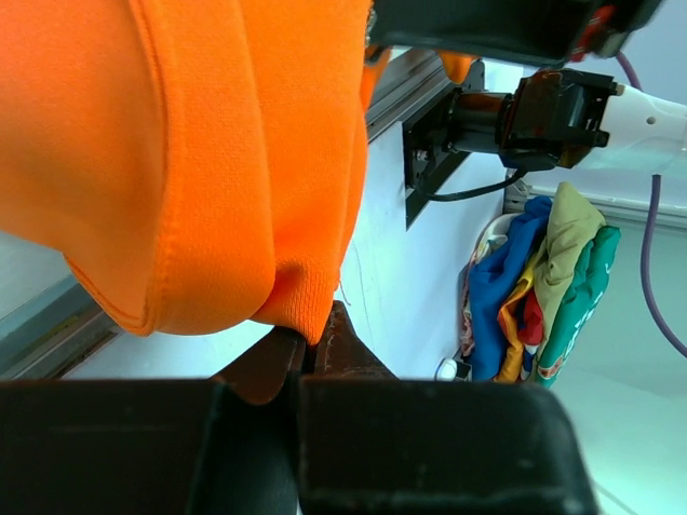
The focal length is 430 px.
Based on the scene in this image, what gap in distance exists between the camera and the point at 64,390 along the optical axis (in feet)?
0.111

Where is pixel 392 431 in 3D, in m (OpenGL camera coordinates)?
(0.004, -0.013, -0.032)

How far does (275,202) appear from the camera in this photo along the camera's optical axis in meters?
0.097

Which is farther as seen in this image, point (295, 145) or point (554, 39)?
point (554, 39)

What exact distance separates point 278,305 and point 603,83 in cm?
39.2

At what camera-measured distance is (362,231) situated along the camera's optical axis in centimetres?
38.2

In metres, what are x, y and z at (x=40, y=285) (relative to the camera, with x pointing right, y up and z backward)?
(-0.127, -0.012, -0.174)

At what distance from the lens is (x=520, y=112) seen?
0.400m

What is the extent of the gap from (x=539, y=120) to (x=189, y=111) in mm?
382

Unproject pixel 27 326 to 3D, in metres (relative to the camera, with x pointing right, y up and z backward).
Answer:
(-0.133, -0.029, -0.173)

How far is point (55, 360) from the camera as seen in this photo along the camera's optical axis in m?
0.185

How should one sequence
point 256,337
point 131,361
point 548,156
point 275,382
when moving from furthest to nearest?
point 548,156, point 256,337, point 131,361, point 275,382

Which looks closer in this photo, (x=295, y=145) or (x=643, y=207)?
(x=295, y=145)

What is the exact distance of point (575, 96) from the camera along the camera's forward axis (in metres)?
0.372

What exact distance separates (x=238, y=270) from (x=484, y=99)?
1.360ft

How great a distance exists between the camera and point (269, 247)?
0.304 feet

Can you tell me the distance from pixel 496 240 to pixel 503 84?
236 millimetres

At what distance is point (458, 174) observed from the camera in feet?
1.813

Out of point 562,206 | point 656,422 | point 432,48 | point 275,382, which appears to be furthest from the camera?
point 656,422

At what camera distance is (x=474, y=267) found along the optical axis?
2.208 feet

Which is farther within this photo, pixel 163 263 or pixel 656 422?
pixel 656 422

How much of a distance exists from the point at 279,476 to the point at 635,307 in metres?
0.914

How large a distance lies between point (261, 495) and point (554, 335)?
691 millimetres
